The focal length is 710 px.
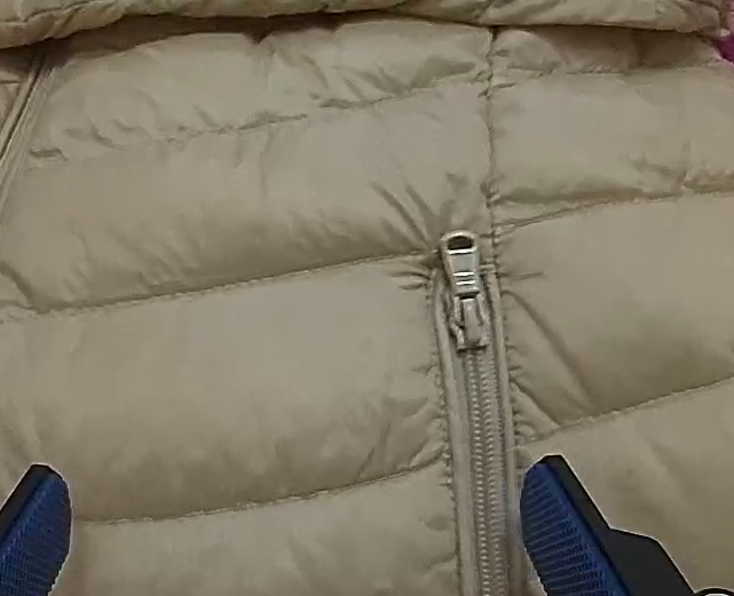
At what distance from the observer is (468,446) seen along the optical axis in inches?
5.39

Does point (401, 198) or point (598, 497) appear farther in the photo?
point (401, 198)

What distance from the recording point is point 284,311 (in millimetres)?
144

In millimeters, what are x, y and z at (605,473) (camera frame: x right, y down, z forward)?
(48, 34, 129)

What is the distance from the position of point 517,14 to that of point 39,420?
0.518ft

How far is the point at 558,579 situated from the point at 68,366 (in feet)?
0.35

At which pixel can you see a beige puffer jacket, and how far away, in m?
(213, 296), 0.146 m

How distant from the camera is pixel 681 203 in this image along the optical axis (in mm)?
153

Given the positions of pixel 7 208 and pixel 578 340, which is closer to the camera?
pixel 578 340

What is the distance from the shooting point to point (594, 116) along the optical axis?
0.537 feet

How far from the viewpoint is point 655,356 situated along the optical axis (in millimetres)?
135

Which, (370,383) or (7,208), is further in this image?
(7,208)

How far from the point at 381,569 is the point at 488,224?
0.250ft

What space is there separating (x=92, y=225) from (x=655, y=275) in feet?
0.42

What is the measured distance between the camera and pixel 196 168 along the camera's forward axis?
0.16m

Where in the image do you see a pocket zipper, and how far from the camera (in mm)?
(471, 308), 145 mm

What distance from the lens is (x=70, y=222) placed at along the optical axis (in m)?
0.16

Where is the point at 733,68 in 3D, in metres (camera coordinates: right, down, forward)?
(0.112, -0.068, 0.181)

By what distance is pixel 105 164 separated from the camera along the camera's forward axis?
0.17 metres
